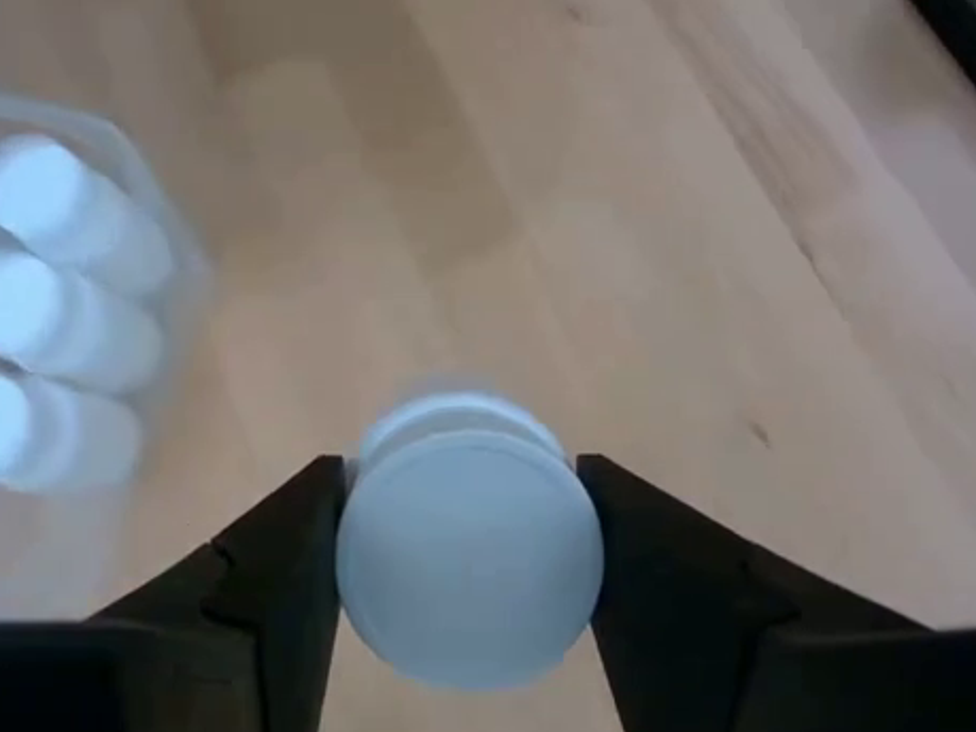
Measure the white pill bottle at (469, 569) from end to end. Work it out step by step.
Actual span ~ 3.9 cm
Endpoints: (469, 392), (469, 688)
Span in pixels = 688 - 392 = 296 px
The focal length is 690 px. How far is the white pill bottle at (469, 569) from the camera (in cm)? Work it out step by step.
Depth = focal length * actual span / span in pixels = 690 * 3.9 / 296 = 9.1 cm
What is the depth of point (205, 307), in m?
0.300
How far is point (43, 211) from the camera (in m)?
0.240
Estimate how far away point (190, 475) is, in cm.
28.7
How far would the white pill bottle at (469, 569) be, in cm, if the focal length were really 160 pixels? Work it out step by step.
Depth = focal length * actual span / span in pixels = 160 * 3.9 / 296 = 2.1 cm
